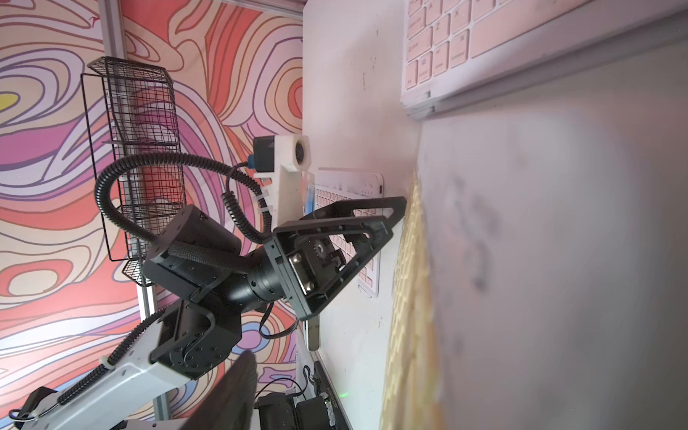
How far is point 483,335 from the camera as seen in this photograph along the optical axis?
190 mm

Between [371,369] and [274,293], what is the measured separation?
0.19 metres

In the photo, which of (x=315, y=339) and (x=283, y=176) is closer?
(x=283, y=176)

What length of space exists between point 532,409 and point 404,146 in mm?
213

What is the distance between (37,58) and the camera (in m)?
0.45

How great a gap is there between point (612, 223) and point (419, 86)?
0.499 ft

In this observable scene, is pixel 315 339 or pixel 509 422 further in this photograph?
pixel 315 339

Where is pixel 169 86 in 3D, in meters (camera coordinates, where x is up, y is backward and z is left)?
(0.250, -0.523, 0.367)

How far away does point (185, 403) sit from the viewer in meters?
0.66

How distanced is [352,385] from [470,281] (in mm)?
303

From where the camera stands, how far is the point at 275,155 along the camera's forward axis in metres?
0.23

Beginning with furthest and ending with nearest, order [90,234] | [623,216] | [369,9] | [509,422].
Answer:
[90,234] → [369,9] → [509,422] → [623,216]

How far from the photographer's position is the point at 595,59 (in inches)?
5.02

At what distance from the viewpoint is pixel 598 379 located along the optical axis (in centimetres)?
13.3

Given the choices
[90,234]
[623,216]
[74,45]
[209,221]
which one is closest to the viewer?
[623,216]

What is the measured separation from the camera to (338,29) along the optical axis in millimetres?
412

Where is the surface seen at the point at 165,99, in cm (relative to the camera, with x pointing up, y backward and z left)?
(22.9, -52.9, 38.0)

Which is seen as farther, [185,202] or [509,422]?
[185,202]

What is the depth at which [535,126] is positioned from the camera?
15.3 cm

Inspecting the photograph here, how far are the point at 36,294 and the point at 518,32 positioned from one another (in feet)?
2.80

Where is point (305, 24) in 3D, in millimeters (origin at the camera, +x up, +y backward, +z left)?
(403, -582, 89)

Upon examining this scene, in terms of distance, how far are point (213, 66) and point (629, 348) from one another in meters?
0.72

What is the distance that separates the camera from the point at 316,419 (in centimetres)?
45.9
